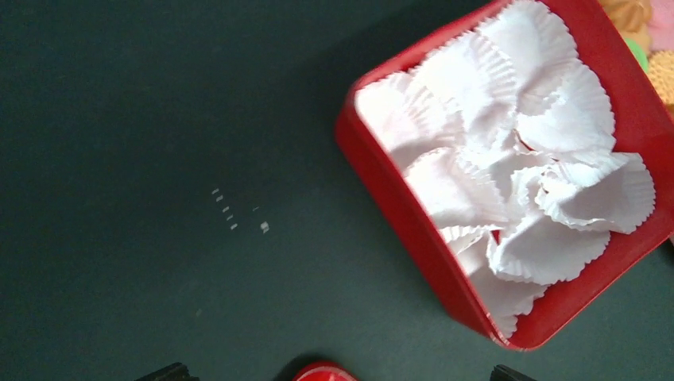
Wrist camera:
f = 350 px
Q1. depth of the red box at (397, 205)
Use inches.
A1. 8.3 in

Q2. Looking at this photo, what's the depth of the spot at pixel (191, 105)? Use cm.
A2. 23.3 cm

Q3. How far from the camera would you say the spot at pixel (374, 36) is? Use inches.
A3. 10.1 in

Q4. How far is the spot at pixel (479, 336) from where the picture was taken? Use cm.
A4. 24.7 cm

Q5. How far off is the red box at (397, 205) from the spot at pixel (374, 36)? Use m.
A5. 0.133 m

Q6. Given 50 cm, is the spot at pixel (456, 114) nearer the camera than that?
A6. yes

